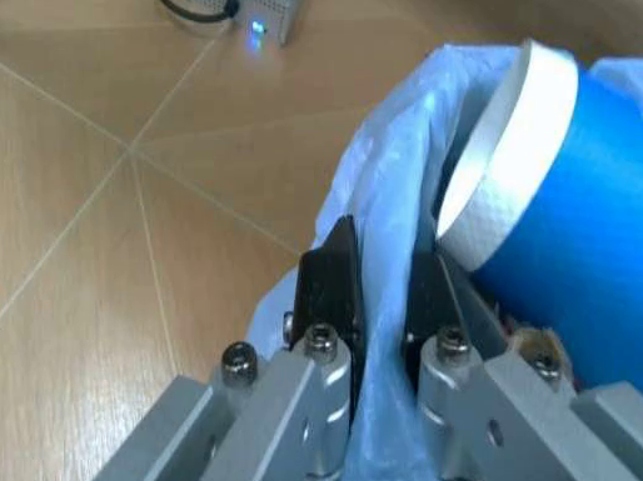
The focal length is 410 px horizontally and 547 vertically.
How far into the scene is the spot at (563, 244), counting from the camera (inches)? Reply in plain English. The camera depth at the spot at (563, 244) is 4.4 inches.
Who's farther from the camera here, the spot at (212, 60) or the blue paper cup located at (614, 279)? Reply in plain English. Measured from the camera, the farther of the spot at (212, 60) and the blue paper cup located at (614, 279) is the spot at (212, 60).
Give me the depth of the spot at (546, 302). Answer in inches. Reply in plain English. Looking through the camera, the spot at (546, 302) is about 4.8 inches away.
